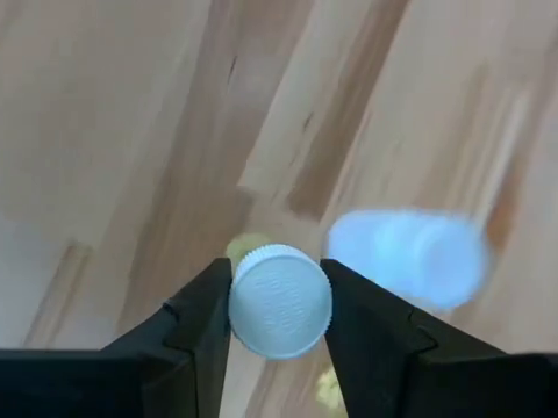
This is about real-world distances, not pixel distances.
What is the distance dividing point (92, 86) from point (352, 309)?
13.0 centimetres

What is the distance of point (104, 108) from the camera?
5.73 inches

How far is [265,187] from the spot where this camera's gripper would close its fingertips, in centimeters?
6.5

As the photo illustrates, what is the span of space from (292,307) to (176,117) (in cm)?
10.1

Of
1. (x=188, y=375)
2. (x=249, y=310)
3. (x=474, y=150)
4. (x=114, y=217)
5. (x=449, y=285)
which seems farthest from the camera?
(x=474, y=150)

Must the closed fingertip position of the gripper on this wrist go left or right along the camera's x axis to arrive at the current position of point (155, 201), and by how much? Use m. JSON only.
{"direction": "left", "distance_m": 0.052}

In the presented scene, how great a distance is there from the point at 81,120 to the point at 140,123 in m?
0.02

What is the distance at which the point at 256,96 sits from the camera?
0.17 m

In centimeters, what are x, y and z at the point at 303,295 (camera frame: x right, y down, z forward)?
(0.6, 2.1, 9.1)

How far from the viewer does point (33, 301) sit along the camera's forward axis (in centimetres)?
13.6

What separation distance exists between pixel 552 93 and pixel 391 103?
0.10m

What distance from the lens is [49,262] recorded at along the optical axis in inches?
5.46

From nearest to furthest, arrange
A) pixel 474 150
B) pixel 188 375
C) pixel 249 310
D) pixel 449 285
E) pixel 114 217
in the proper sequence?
pixel 188 375 < pixel 249 310 < pixel 449 285 < pixel 114 217 < pixel 474 150

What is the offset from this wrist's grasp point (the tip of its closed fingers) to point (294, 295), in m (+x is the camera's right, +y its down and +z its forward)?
(0.003, 0.001, -0.020)

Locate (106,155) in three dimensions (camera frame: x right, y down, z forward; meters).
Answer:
(-0.069, -0.022, 0.146)

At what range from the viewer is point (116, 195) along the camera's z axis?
147 millimetres

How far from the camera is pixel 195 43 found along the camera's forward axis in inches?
6.22

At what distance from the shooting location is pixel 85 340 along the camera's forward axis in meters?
0.14

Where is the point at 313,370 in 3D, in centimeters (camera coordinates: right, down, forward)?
(1.5, 7.5, 17.4)

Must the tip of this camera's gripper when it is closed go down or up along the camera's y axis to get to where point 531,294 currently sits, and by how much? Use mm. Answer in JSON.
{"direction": "down", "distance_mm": 27}

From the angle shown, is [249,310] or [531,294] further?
[531,294]

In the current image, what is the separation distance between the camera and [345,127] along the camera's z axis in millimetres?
180

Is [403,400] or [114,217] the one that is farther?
[114,217]

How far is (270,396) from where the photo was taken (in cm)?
16.8

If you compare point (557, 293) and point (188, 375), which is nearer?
point (188, 375)

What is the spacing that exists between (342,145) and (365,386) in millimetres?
122

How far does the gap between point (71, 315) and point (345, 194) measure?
12.9 centimetres
